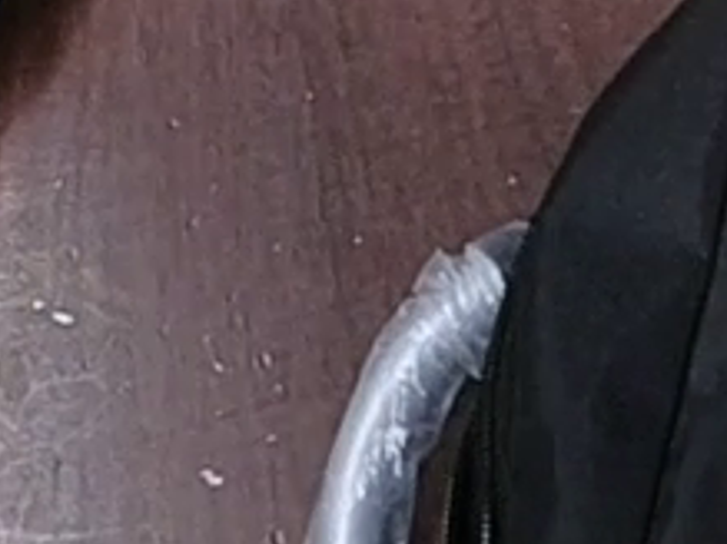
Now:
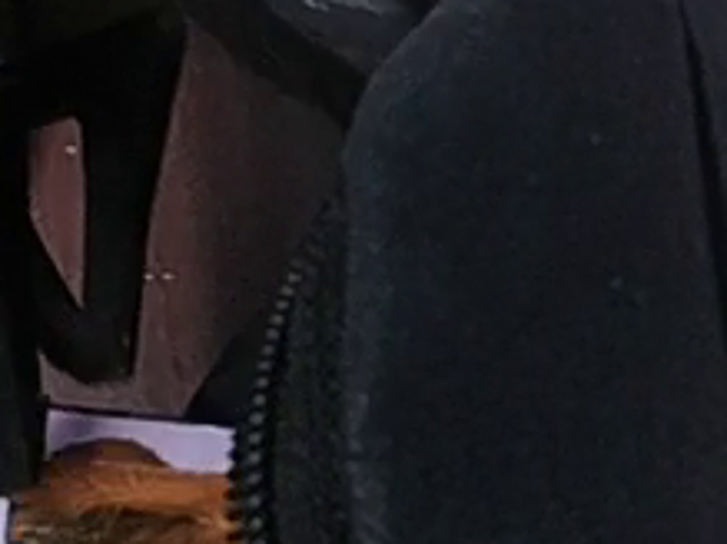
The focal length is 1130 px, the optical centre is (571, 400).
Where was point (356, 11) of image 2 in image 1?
moved
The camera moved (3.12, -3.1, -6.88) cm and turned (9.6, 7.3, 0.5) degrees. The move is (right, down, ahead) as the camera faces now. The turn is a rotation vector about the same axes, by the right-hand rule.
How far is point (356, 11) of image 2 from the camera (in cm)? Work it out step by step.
Match in image 1: it moved, so can't triangulate
Depth by eye ≈ 15.2 cm
